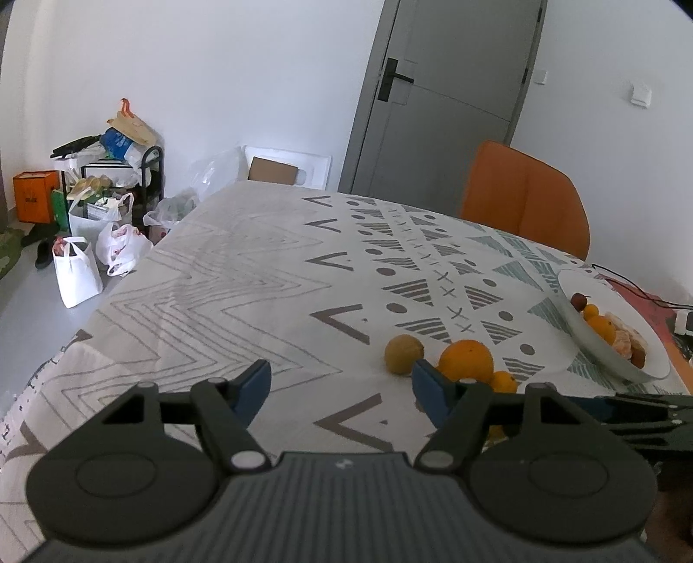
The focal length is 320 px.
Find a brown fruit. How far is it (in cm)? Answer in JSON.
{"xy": [578, 299], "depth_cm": 34.0}
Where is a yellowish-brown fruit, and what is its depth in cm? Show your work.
Location: (403, 351)
Edges: (388, 370), (416, 338)
Span in pixels = sqrt((416 - 388)^2 + (370 - 338)^2) = 43 px
Physical span ≈ 2.8 cm
Depth = focal length * physical span / span in pixels = 320 * 2.8 / 43 = 20.8 cm
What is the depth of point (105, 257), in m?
1.14
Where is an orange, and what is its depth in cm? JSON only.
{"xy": [465, 358], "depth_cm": 19.7}
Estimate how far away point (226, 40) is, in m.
1.17
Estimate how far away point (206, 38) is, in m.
1.14
